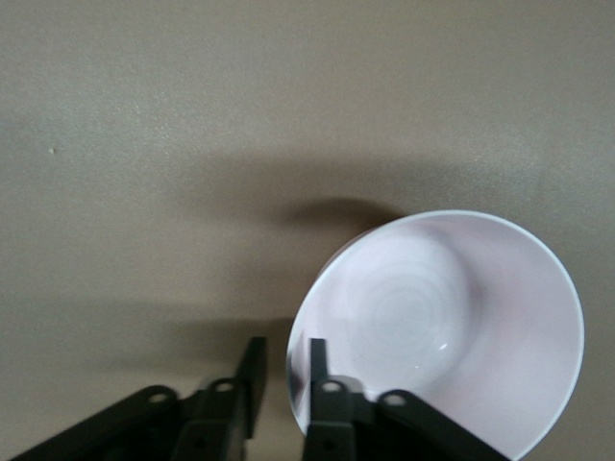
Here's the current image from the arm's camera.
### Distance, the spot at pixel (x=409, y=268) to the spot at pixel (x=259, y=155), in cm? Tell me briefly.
About 8.6 cm apart.

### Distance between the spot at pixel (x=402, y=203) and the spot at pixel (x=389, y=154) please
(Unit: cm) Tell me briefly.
Best guess: 2.4 cm.

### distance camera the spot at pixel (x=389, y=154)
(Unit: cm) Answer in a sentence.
Its depth is about 17.0 cm.

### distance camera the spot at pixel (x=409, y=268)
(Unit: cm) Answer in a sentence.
The spot at pixel (x=409, y=268) sits about 17.3 cm away.

